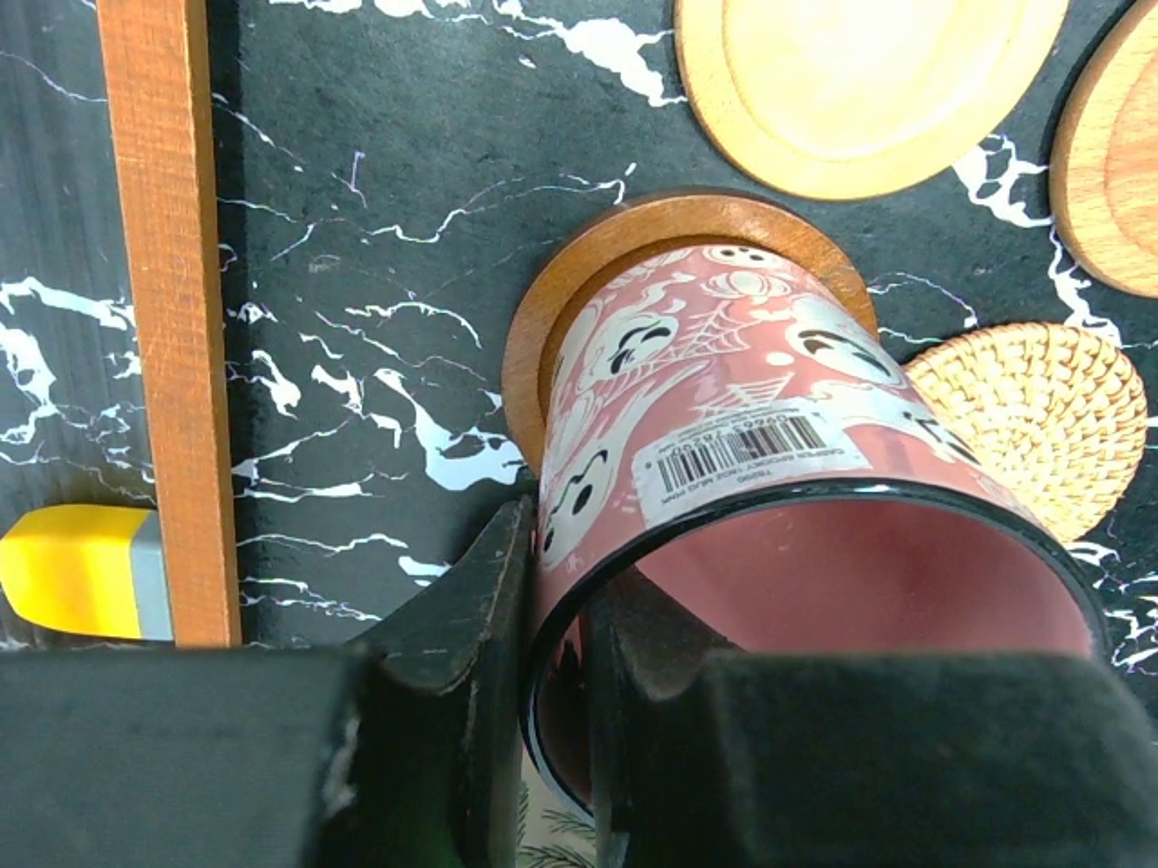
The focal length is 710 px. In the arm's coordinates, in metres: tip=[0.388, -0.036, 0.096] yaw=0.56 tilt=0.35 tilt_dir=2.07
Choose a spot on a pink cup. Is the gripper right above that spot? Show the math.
Pink cup: pixel (746, 452)
Spot straight below the gripper: (557, 528)
Error right in the image ~ 0.026 m
Error up in the image ~ 0.042 m
Image right, in the arm's axes = (cos(yaw), sin(yaw)) = (cos(0.56), sin(0.56)) = (0.847, 0.531)
Image up, in the arm's axes = (-sin(yaw), cos(yaw)) = (-0.531, 0.847)
Move = error right * image right + error up * image up = 0.026 * (0.847, 0.531) + 0.042 * (-0.531, 0.847) = (0.000, 0.049) m
Goal = tip + move = (0.388, -0.036) + (0.000, 0.049) = (0.388, 0.013) m
Distance to move = sqrt(0.000**2 + 0.049**2) = 0.049 m
Lined up (within 0.02 m)? 0.049 >= 0.02, so no
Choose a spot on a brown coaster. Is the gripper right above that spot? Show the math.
Brown coaster: pixel (645, 226)
Spot straight below the gripper: (557, 528)
Error right in the image ~ 0.023 m
Error up in the image ~ 0.047 m
Image right, in the arm's axes = (cos(yaw), sin(yaw)) = (cos(0.56), sin(0.56)) = (0.847, 0.531)
Image up, in the arm's axes = (-sin(yaw), cos(yaw)) = (-0.531, 0.847)
Move = error right * image right + error up * image up = 0.023 * (0.847, 0.531) + 0.047 * (-0.531, 0.847) = (-0.005, 0.052) m
Goal = tip + move = (0.388, -0.036) + (-0.005, 0.052) = (0.383, 0.016) m
Distance to move = sqrt((-0.005)**2 + 0.052**2) = 0.052 m
Lined up (within 0.02 m)? 0.052 >= 0.02, so no
